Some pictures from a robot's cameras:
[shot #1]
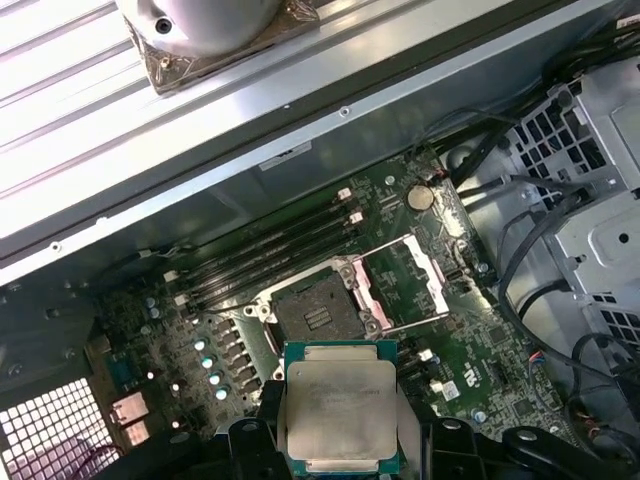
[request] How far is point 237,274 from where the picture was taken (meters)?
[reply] 0.314 m
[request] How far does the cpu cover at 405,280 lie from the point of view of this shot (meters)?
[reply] 0.313 m
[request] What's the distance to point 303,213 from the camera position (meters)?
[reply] 0.317 m
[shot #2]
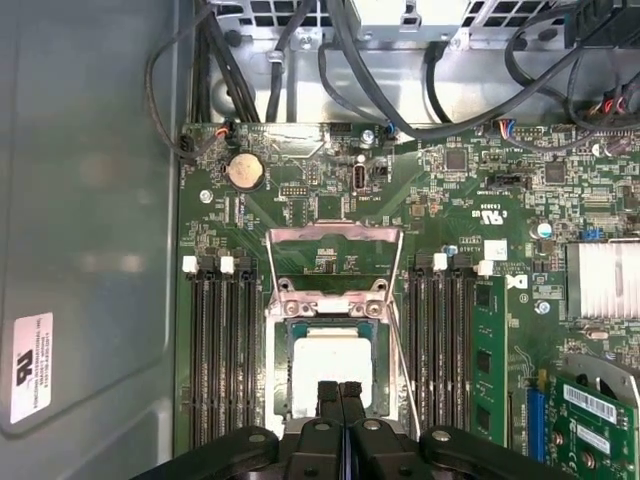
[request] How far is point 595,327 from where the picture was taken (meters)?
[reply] 0.224 m
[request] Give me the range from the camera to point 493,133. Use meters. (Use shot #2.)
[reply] 0.229 m
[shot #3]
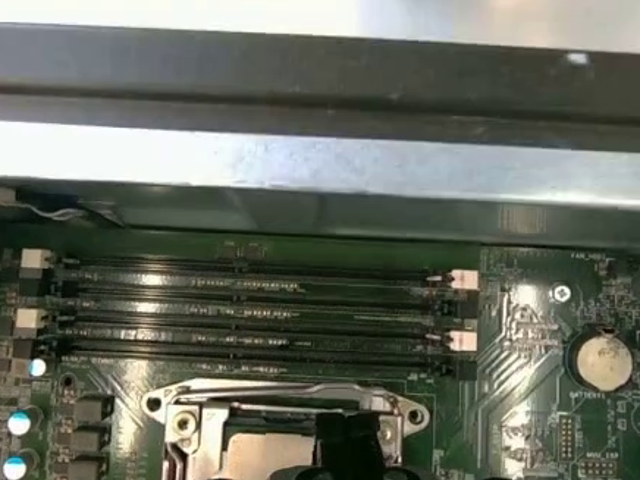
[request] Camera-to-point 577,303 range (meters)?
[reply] 0.217 m
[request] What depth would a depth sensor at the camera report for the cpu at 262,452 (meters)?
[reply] 0.202 m
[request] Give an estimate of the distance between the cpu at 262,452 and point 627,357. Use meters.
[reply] 0.133 m
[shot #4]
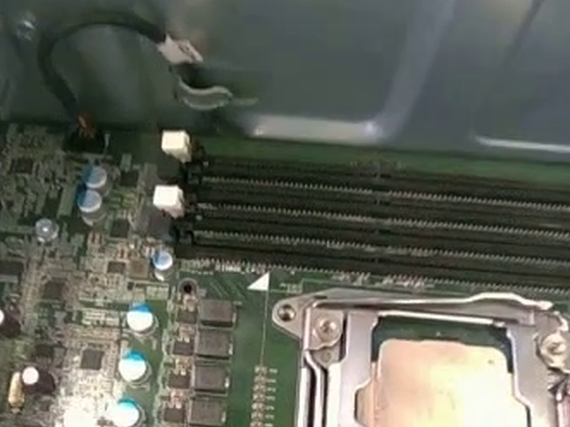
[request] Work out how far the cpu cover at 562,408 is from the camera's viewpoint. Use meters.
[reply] 0.204 m
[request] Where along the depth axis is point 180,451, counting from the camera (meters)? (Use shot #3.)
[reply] 0.205 m
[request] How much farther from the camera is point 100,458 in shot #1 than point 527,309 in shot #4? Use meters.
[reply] 0.037 m
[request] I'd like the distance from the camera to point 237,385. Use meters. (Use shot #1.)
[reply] 0.309 m
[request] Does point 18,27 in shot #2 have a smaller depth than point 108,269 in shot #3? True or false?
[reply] true
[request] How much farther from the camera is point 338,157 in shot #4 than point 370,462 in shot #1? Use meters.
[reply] 0.086 m
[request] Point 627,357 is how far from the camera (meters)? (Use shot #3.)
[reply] 0.210 m
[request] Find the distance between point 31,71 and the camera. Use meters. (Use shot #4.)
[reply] 0.208 m
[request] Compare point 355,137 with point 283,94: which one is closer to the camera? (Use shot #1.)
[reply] point 355,137
